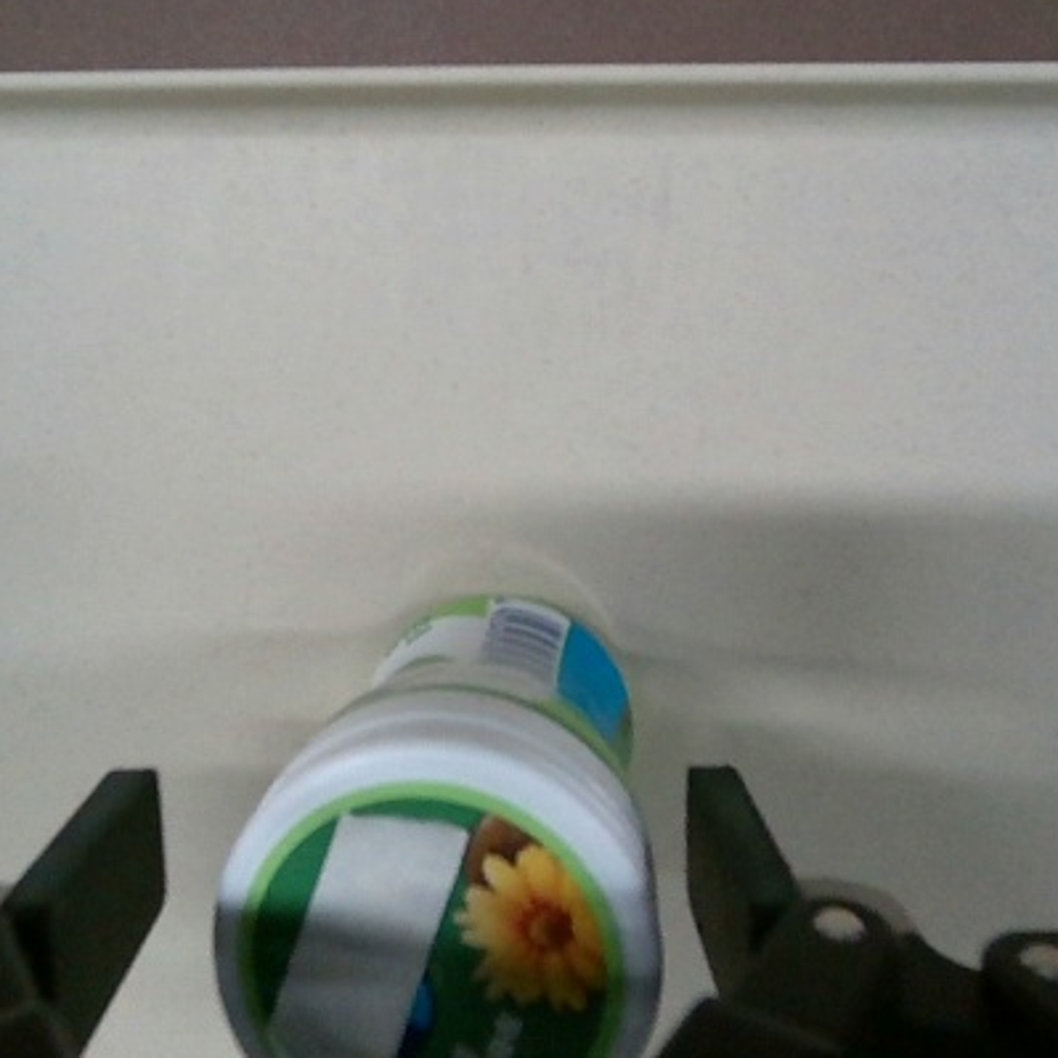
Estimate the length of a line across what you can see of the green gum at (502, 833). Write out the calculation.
Real size ≈ 4.9 cm
Opposite edges: (239, 833), (645, 833)
Size in the image = 645 - 239 = 406 px
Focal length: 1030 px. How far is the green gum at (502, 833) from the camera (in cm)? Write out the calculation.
Depth = focal length * real size / size in the image = 1030 * 4.9 / 406 = 12.4 cm
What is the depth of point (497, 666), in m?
0.157
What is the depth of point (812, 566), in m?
0.194
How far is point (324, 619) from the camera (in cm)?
20.4
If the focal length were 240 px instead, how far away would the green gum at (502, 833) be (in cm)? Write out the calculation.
Depth = focal length * real size / size in the image = 240 * 4.9 / 406 = 2.9 cm
